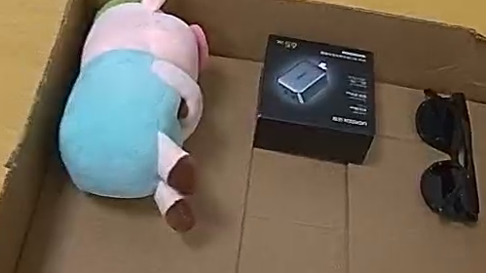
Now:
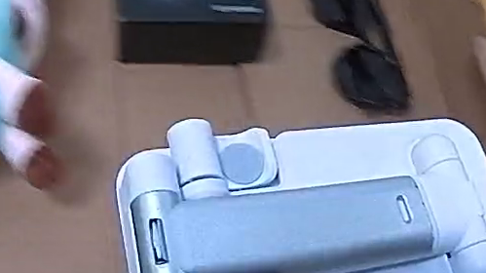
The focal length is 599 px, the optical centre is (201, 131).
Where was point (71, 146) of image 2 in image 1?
[203, 204]
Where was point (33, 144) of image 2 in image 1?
[176, 197]
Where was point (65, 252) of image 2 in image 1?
out of view
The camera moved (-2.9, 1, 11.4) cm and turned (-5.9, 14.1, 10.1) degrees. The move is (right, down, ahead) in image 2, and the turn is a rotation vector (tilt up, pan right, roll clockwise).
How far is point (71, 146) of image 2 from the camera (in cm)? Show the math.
Match in image 1: (203, 204)
Lens distortion: small
With the camera's turn undone = (203, 204) rotated by (5.9, -14.1, -10.1) degrees = (62, 155)
Parallax in x = 62 - 71 = -9 px, too small to triangulate
Estimated depth ≈ 36.0 cm
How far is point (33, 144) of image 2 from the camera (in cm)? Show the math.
Match in image 1: (176, 197)
Lens distortion: small
With the camera's turn undone = (176, 197) rotated by (5.9, -14.1, -10.1) degrees = (32, 153)
Parallax in y = 153 - 144 = 9 px, too small to triangulate
Estimated depth ≈ 30.0 cm
